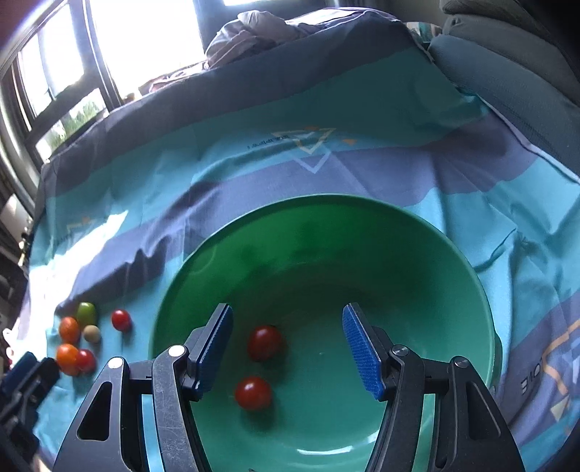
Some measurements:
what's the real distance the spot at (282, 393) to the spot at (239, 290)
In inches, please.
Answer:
Looks like 3.7 inches.
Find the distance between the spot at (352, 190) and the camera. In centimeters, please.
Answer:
28.7 centimeters, roughly.
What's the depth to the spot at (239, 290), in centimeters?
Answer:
Estimated at 18.7 centimeters.
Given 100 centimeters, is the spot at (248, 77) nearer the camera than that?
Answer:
yep
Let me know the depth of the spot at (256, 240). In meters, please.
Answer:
Estimated at 0.179 meters.
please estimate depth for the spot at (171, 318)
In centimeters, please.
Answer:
13.5 centimeters from the camera.
